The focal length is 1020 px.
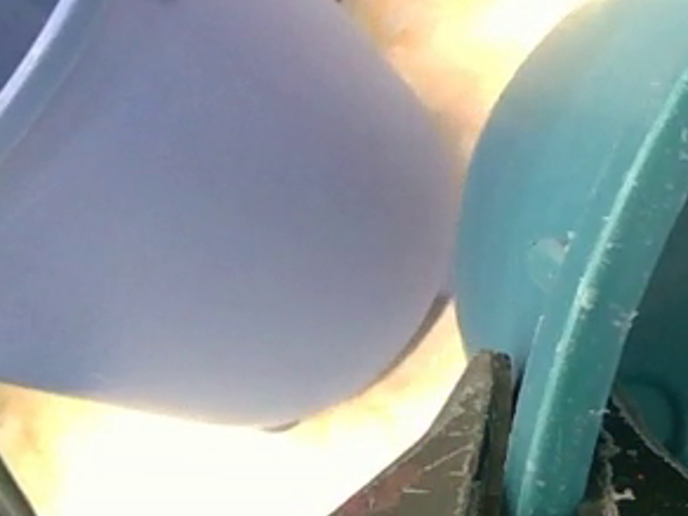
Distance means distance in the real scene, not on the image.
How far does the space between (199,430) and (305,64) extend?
25.9 centimetres

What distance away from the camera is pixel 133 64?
1.062ft

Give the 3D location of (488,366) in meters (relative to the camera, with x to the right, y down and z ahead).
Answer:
(0.019, 0.014, 0.131)

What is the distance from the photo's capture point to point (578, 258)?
0.301 feet

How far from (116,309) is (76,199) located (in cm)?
6.1

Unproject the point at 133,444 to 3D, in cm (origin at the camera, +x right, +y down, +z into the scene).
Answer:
(-11.2, 10.3, 60.7)

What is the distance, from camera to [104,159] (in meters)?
0.33

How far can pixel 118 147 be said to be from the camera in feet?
1.10

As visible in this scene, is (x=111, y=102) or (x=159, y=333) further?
(x=159, y=333)

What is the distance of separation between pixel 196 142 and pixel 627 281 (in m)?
0.28

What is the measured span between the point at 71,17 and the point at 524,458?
0.771 feet

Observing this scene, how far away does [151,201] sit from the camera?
358mm

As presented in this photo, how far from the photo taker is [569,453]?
9.2 centimetres

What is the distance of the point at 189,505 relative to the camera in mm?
568

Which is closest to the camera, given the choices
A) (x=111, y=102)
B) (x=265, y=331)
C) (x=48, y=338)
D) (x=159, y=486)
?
(x=111, y=102)

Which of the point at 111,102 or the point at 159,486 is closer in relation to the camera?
the point at 111,102

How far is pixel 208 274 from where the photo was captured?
396 millimetres

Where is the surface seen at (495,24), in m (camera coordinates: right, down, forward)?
(0.086, -0.133, 0.573)

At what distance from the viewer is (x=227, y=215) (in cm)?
38.5

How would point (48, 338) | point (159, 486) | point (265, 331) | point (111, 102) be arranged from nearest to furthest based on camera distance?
point (111, 102)
point (48, 338)
point (265, 331)
point (159, 486)

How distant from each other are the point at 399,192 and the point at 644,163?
1.253 feet

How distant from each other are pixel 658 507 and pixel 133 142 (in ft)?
0.90
